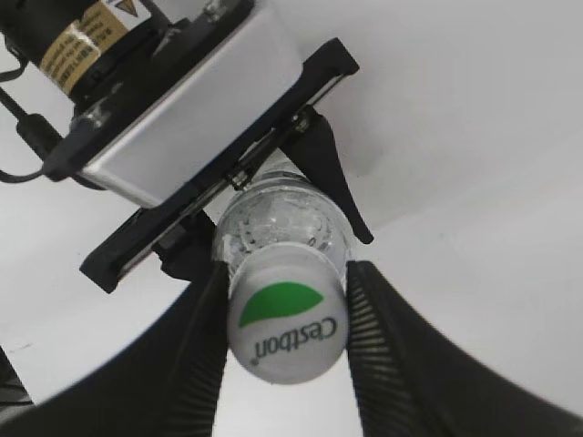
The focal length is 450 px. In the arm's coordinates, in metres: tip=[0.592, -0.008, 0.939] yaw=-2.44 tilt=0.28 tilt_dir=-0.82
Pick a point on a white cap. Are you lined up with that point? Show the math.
White cap: at (287, 314)
Where the gripper would land: (289, 295)
Error right in the picture ≈ -0.001 m
Error up in the picture ≈ 0.002 m
Picture right, in the arm's axes = (cos(yaw), sin(yaw)) = (cos(-2.44), sin(-2.44)) = (-0.764, -0.645)
Picture up, in the arm's axes = (-sin(yaw), cos(yaw)) = (0.645, -0.764)
Move = error right × picture right + error up × picture up = -0.001 × (-0.764, -0.645) + 0.002 × (0.645, -0.764) = (0.002, -0.001) m
New position = tip + move = (0.592, -0.008) + (0.002, -0.001) = (0.594, -0.009) m
Distance to move = √(0.002² + (-0.001)²) = 0.002 m
Lined up (within 0.02 m)? 0.002 < 0.02, so yes
